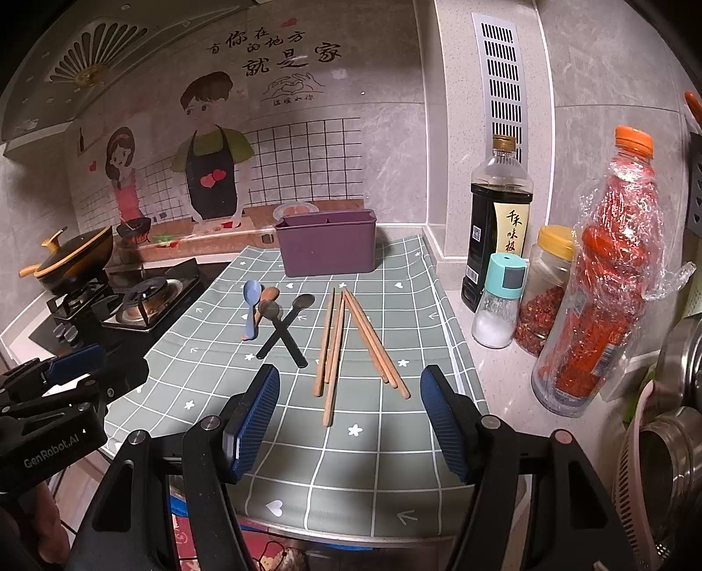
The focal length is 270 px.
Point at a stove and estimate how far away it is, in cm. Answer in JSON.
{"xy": [127, 308], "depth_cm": 42.6}
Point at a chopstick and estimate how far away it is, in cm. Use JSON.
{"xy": [330, 306], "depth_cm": 42.9}
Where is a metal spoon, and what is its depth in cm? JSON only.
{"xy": [269, 310], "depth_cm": 43.4}
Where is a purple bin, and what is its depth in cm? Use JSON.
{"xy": [337, 240], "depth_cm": 49.2}
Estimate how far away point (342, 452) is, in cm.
21.8
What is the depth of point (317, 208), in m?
0.62
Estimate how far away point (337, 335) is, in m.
0.36
